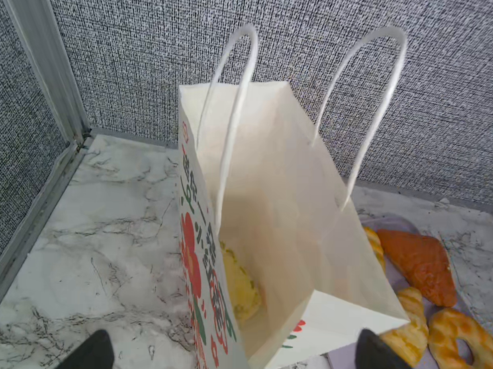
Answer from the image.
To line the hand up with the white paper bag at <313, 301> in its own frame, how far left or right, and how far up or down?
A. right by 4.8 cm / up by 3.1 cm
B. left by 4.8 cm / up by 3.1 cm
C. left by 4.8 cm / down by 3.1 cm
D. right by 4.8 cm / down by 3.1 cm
D
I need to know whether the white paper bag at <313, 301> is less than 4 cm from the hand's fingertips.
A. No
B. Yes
A
